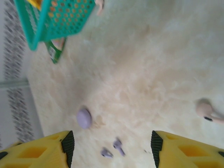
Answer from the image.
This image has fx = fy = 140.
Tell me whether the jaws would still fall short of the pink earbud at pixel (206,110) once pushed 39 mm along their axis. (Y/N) Y
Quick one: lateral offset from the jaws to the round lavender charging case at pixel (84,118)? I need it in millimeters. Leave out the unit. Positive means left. 65
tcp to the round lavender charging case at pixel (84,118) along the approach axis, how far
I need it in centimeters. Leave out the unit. 19.3
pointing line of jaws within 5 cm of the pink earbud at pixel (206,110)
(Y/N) N
